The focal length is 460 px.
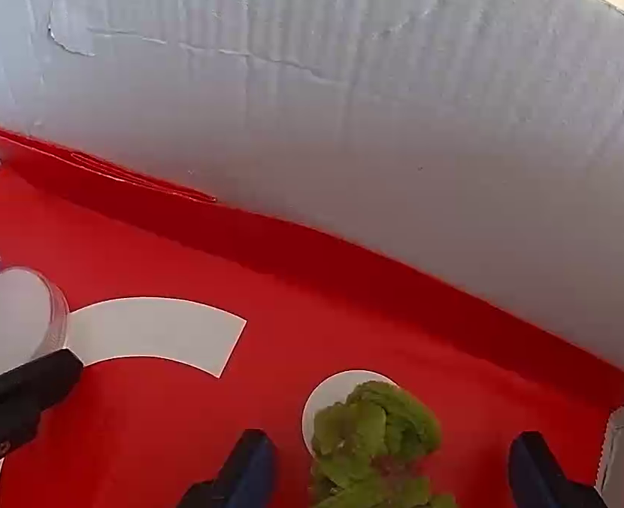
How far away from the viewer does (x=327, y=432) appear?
0.11 meters

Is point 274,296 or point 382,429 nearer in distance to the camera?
point 382,429

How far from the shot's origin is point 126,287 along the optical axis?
0.15 meters

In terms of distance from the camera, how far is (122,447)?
124mm

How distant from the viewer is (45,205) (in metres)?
0.17

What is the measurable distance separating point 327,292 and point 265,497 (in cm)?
7.0

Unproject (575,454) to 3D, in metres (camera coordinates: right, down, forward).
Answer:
(0.086, 0.065, 0.125)

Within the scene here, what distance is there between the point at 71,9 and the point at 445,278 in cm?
15.5

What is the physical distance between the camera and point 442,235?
132 mm

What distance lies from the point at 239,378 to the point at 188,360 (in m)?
0.02

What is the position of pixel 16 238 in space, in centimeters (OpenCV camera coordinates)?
(-12.0, -1.1, 16.1)

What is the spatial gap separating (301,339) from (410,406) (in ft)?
0.14

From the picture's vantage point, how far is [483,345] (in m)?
0.14

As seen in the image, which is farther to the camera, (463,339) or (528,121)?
(463,339)

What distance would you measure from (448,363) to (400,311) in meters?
0.02

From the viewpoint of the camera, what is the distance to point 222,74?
125 mm

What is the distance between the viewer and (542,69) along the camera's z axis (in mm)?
88

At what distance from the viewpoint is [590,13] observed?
0.07 meters

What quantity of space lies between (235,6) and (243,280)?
0.284 feet

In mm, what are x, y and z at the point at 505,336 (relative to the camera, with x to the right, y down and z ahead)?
(62, 26, 139)
